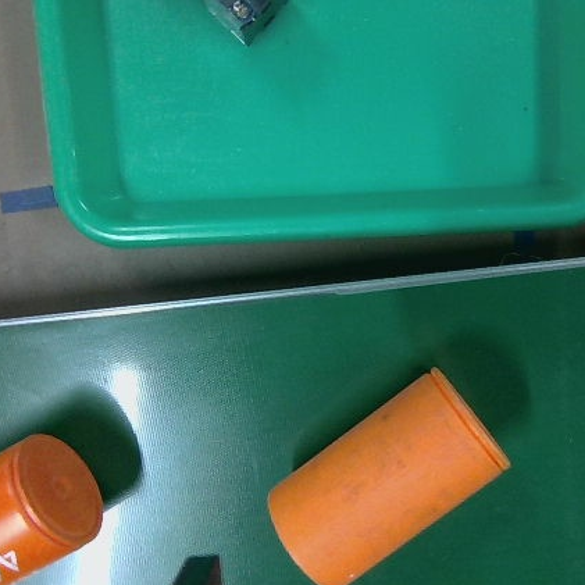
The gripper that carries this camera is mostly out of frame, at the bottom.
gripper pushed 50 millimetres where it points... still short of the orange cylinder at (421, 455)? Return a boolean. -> true
